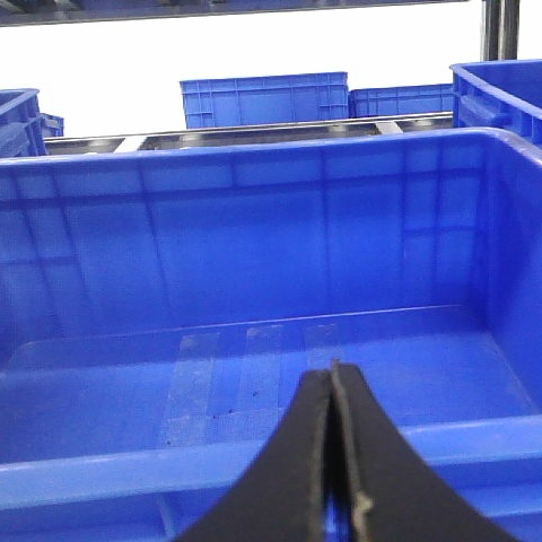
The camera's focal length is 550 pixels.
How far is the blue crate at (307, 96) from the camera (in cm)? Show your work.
Physical size ~ 36.7 cm
Edges: (184, 104), (346, 95)
Size in pixels = sqrt((346 - 184)**2 + (104 - 95)**2) = 162 px
Distance = focal length * physical size / size in pixels = 550 * 36.7 / 162 = 124.6 cm
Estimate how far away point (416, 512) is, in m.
0.066
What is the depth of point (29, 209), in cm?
41.5
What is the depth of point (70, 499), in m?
0.142
